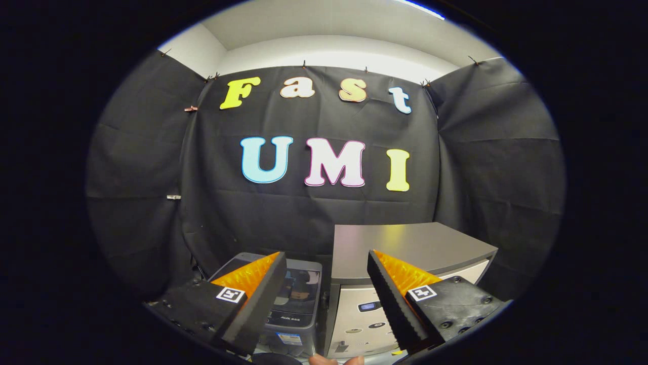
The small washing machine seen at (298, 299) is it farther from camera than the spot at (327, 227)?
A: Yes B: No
B
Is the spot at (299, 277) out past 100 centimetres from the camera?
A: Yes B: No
B
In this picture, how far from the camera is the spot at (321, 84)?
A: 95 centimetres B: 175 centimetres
A
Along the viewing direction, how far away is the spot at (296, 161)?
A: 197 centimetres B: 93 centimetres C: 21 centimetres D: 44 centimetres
B
